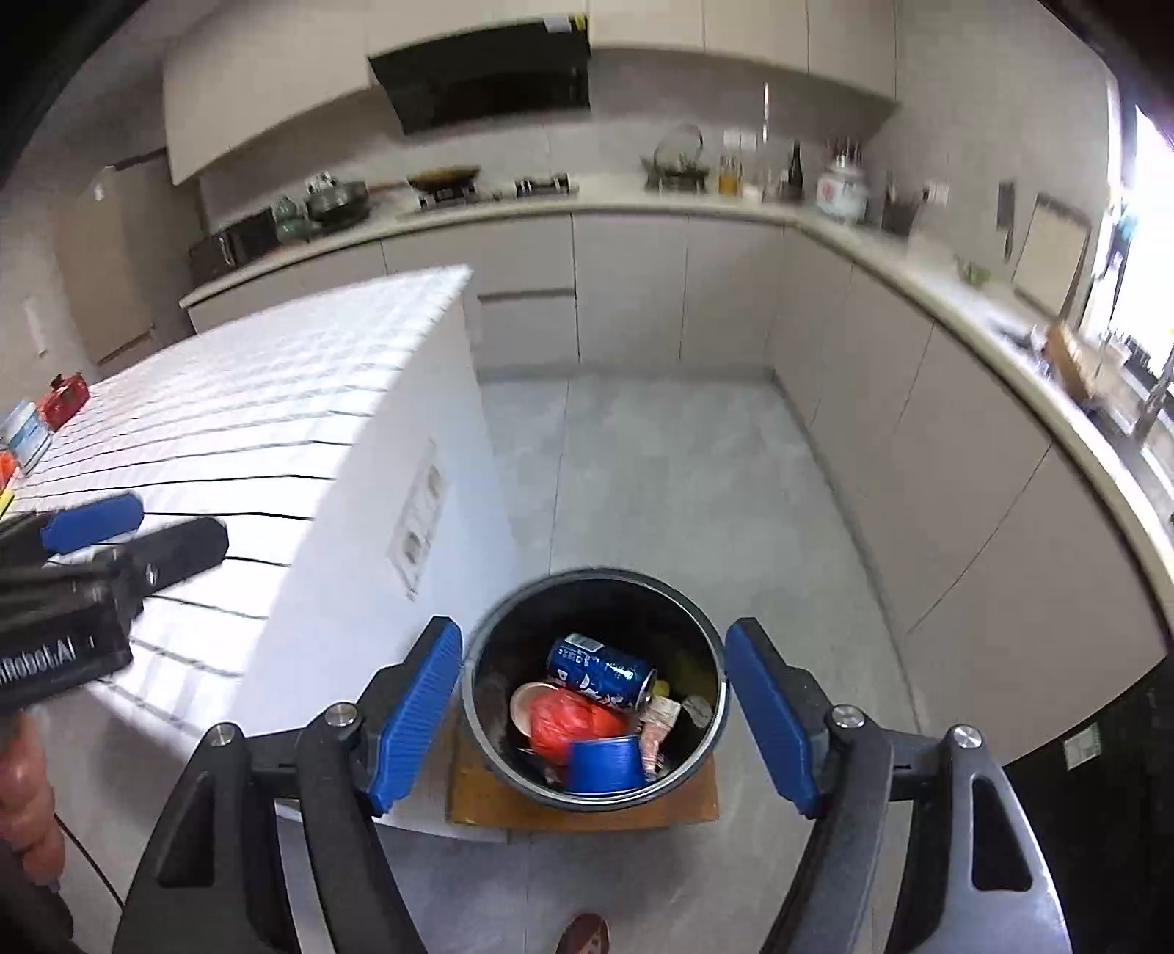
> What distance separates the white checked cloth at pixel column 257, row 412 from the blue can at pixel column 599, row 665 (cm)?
~43.9 centimeters.
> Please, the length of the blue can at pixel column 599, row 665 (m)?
~0.118 meters.
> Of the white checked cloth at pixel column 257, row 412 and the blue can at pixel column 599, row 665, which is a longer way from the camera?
The blue can.
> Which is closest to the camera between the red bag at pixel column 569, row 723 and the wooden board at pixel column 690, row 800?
The red bag.
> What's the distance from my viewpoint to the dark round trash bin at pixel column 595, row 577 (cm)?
~44.1 centimeters.
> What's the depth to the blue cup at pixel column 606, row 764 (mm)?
~371 millimeters.
